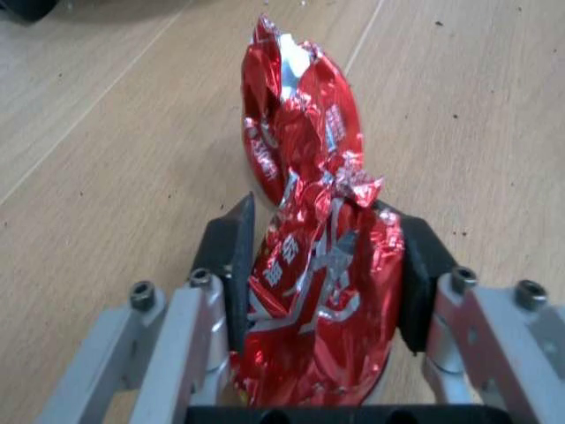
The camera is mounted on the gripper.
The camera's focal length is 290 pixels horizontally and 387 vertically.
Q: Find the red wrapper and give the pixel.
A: (308,256)
